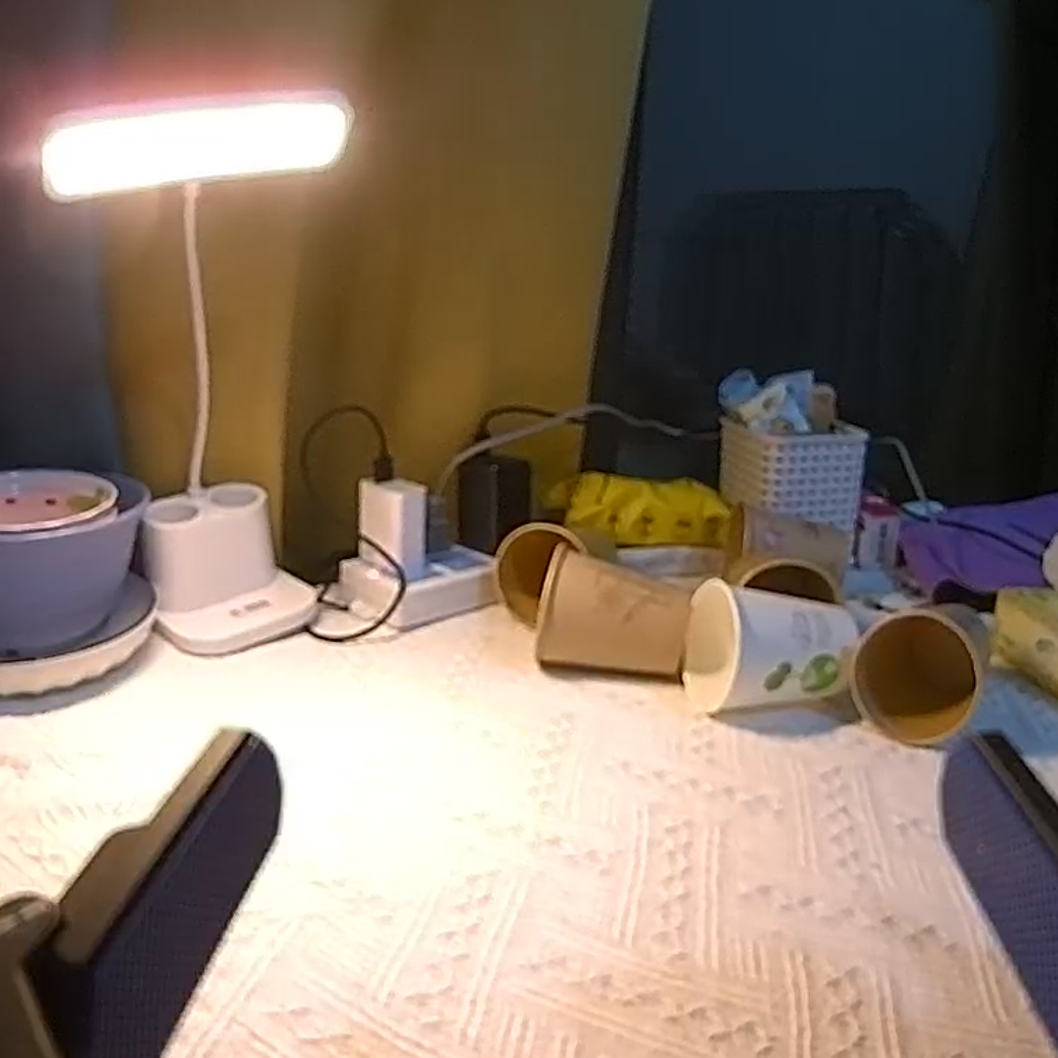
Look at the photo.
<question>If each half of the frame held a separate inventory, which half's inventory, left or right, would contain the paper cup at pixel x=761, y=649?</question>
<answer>Right</answer>
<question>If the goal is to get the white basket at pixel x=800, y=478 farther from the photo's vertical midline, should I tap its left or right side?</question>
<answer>Left</answer>
